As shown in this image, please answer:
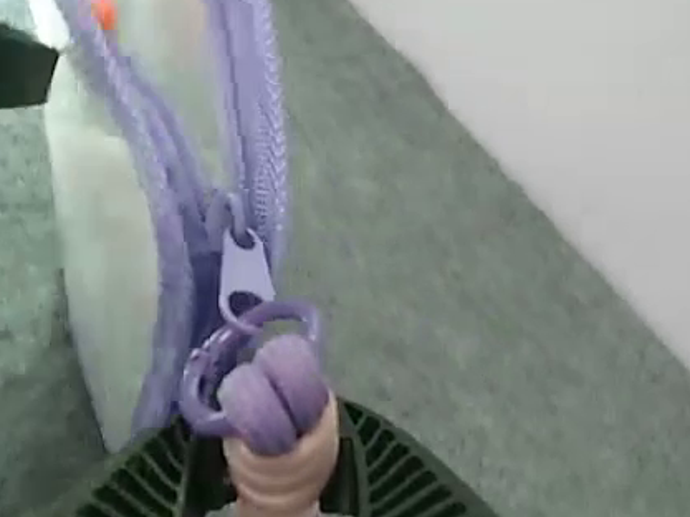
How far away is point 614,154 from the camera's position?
1.494ft

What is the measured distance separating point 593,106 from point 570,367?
0.514ft

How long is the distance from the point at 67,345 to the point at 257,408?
0.230 m

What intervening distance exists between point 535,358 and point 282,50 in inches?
9.80

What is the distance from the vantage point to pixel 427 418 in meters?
0.366

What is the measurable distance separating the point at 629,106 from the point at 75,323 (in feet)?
1.077

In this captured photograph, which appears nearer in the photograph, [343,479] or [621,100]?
[343,479]

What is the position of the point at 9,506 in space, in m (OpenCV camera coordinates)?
(-0.122, 0.090, 0.269)

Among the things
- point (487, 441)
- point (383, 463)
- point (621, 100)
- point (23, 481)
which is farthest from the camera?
point (621, 100)

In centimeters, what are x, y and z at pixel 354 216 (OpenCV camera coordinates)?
(0.6, -2.4, 42.5)

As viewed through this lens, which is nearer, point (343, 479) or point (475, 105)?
point (343, 479)

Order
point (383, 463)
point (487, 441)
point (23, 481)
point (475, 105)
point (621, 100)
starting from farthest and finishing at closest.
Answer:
point (475, 105), point (621, 100), point (487, 441), point (23, 481), point (383, 463)

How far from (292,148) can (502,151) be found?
0.509 ft

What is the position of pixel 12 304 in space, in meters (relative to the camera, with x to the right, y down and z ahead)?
(-0.140, 0.019, 0.312)

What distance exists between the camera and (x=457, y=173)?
48.6cm

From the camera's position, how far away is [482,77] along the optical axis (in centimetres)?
49.8

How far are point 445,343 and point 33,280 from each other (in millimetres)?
207

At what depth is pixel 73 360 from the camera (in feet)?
1.015

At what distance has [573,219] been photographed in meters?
0.489

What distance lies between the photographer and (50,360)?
305 millimetres

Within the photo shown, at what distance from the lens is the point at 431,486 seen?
0.101 m

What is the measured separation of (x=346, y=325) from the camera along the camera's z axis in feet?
1.243

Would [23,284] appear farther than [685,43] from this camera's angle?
No
